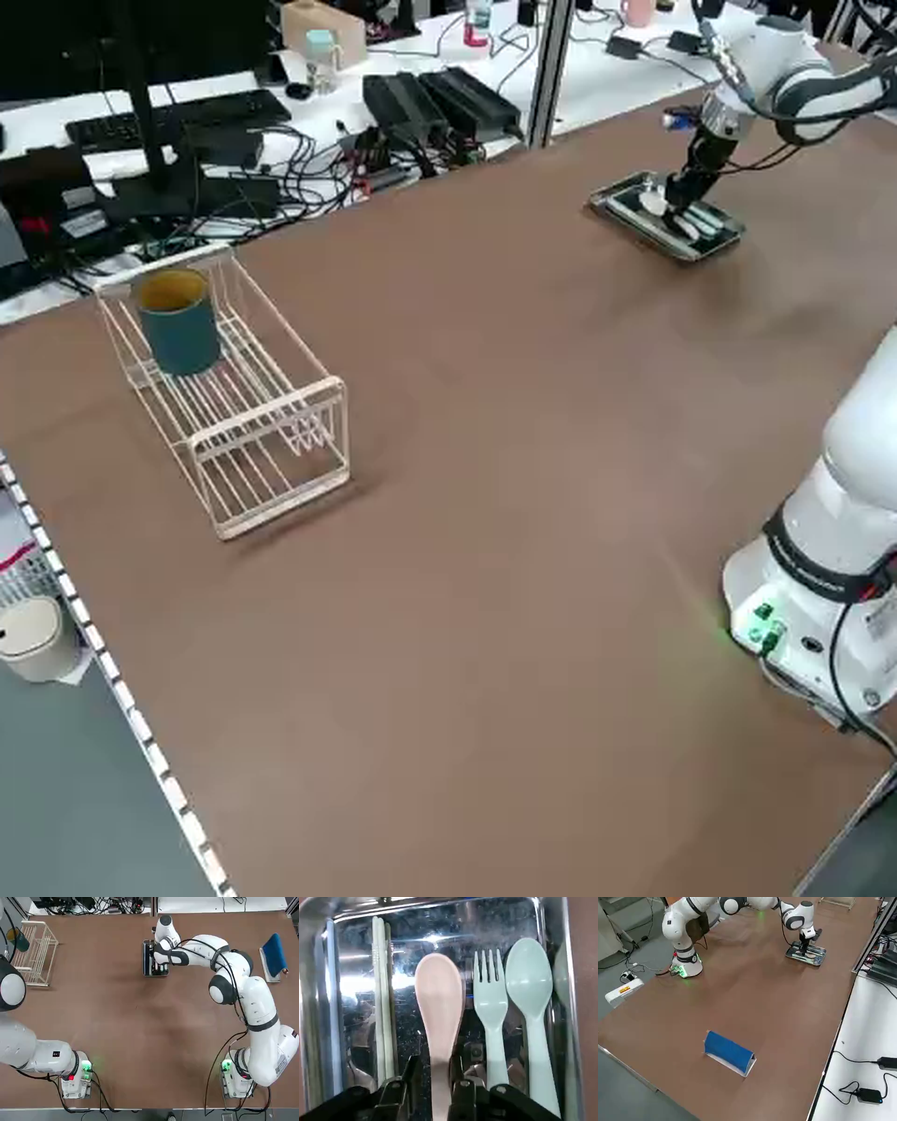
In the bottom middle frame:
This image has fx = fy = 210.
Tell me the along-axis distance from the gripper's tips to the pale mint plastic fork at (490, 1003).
Roughly 7 millimeters.
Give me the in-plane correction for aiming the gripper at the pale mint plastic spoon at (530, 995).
Right by 67 millimeters, then up by 51 millimeters.
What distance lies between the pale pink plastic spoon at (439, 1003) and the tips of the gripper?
Roughly 46 millimeters.
